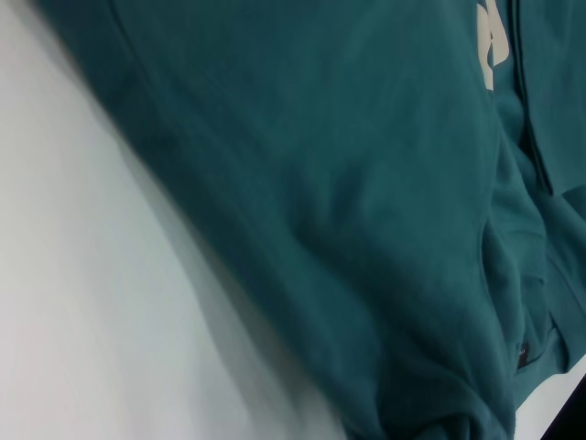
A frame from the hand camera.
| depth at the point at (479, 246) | 8.5 in |
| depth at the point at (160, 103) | 5.7 in |
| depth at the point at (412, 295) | 7.4 in |
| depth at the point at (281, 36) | 6.5 in |
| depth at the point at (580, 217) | 12.2 in |
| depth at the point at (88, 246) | 5.5 in |
